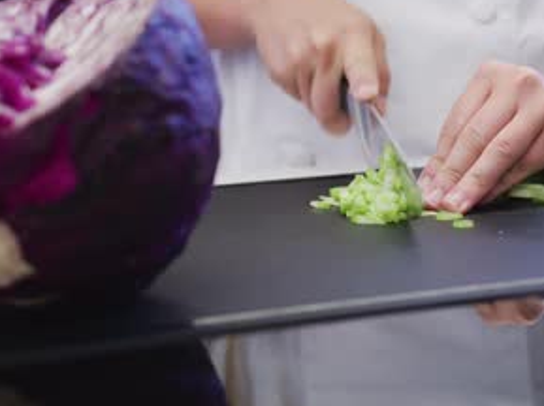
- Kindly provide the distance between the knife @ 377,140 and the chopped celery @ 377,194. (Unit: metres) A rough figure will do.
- 0.1 m.
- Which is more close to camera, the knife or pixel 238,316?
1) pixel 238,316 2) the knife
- 1)
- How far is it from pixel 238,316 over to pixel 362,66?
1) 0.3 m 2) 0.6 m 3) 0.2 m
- 1)
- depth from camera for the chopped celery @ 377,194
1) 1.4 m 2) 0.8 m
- 1)
